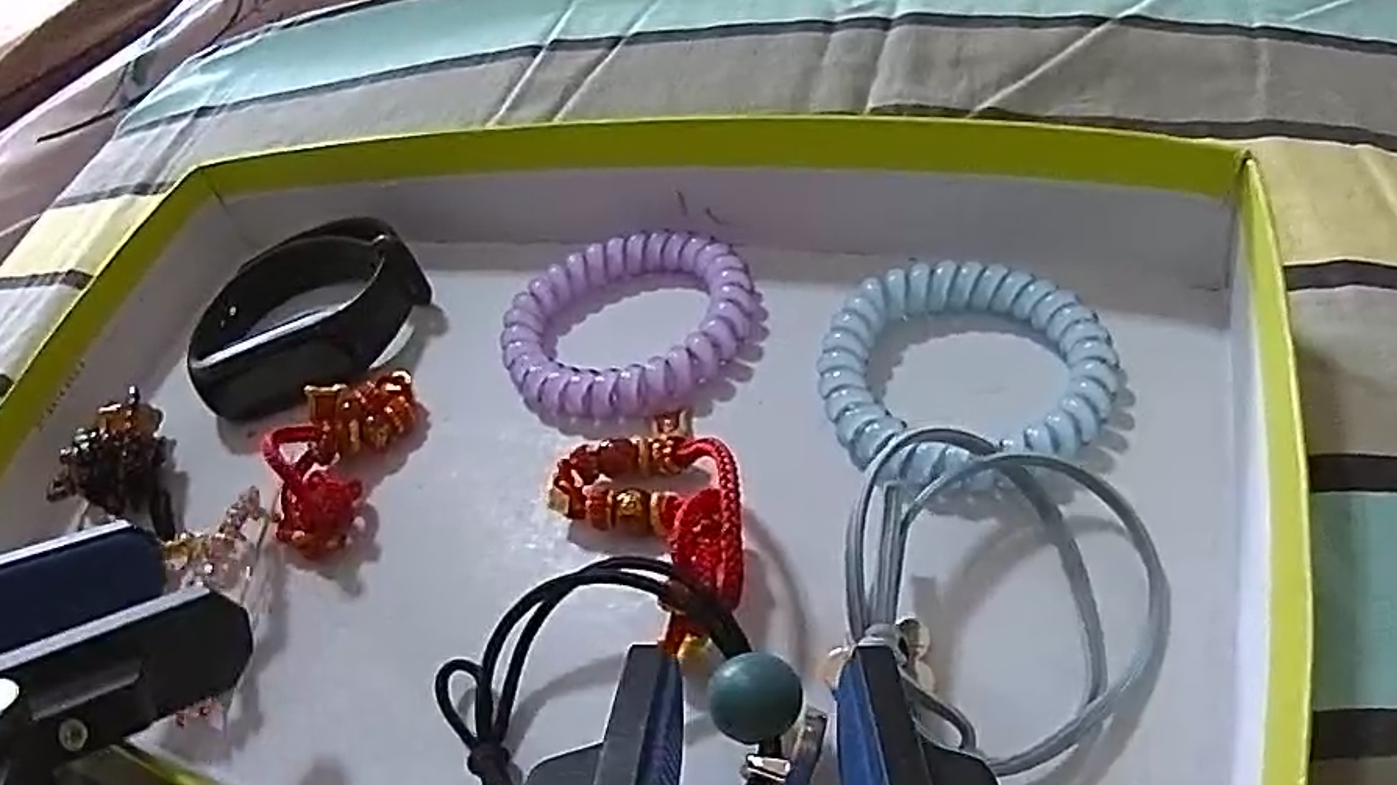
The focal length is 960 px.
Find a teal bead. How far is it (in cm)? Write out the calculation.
Pixel: (754, 696)
Opposite edges: (721, 730), (788, 663)
Apparent span = sqrt((788 - 721)^2 + (730 - 663)^2) = 95 px
Physical span: about 1.3 cm
Distance = focal length * physical span / apparent span = 960 * 1.3 / 95 = 13.1 cm
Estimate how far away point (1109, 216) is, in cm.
17.3
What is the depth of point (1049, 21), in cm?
24.9
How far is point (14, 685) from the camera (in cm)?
10.1
